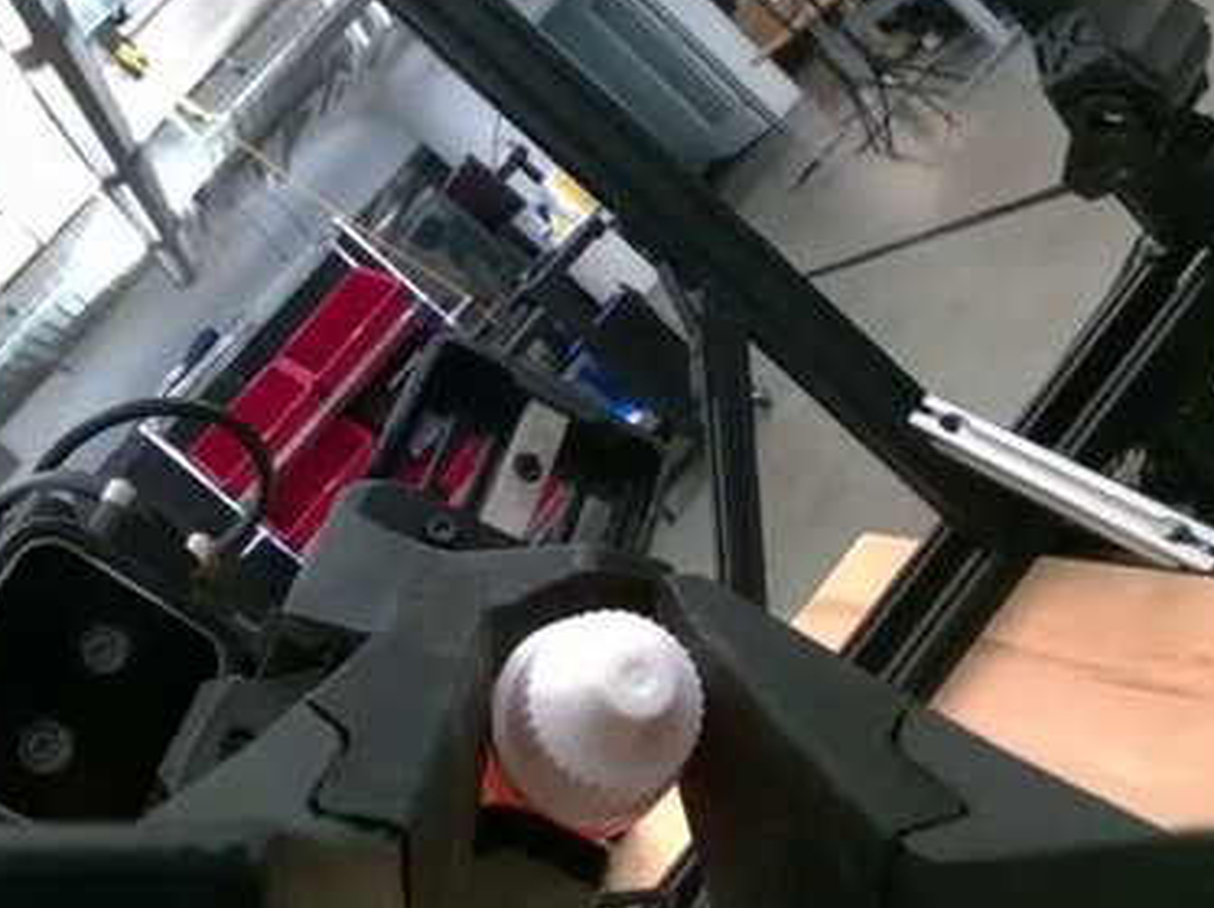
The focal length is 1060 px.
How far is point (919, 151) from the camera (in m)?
4.414
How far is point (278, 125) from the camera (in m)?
4.747
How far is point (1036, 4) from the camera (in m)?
0.599
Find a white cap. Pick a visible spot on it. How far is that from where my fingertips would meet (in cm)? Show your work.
Where the fingertips would meet: pixel (581, 630), depth: about 11.0 cm
White cap: pixel (593, 701), depth: about 8.5 cm
Forward = object depth - fingertip depth = 8.5 - 11.0 = -2.5 cm
Right of the fingertips: about -0.1 cm
Down from the fingertips: about 0.1 cm
Total distance = sqrt(forward^2 + right^2 + down^2) = sqrt((-2.5)^2 + (-0.1)^2 + 0.1^2) = 2.5 cm
